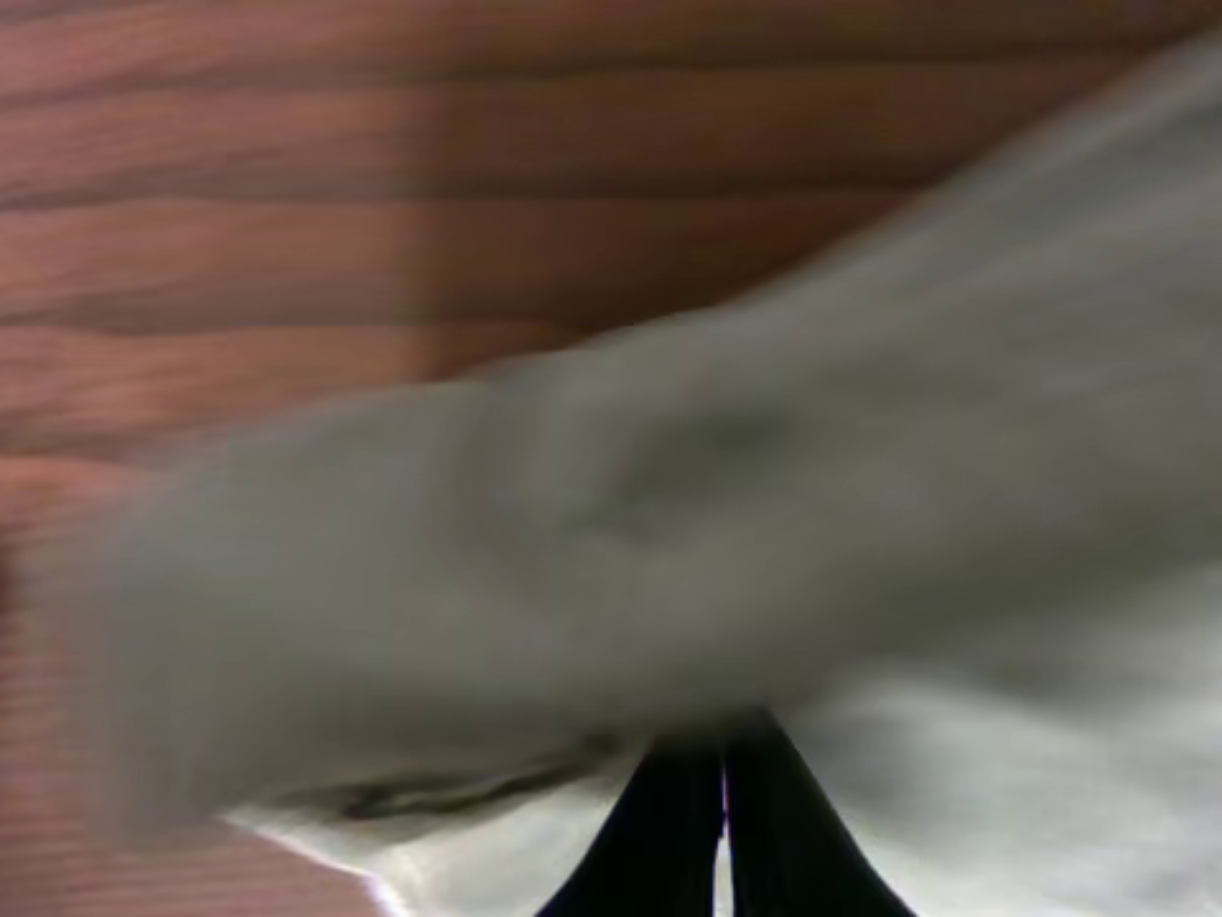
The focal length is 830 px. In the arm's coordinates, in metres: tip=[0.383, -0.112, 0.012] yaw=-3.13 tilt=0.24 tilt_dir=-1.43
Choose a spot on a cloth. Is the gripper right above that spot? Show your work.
Cloth: pixel (1047, 500)
Where the gripper would land: (719, 671)
Gap right in the image ≈ 0.042 m
Gap up in the image ≈ 0.026 m
Image right, in the arm's axes = (cos(yaw), sin(yaw)) = (cos(-3.13), sin(-3.13)) = (-1.000, -0.012)
Image up, in the arm's axes = (-sin(yaw), cos(yaw)) = (0.012, -1.000)
Move = gap right × image right + gap up × image up = 0.042 × (-1.000, -0.012) + 0.026 × (0.012, -1.000) = (-0.042, -0.027) m
New position = tip + move = (0.383, -0.112) + (-0.042, -0.027) = (0.341, -0.139) m
Distance to move = √((-0.042)² + (-0.027)²) = 0.050 m
Lined up (within 0.02 m)? 0.050 ≥ 0.02, so no
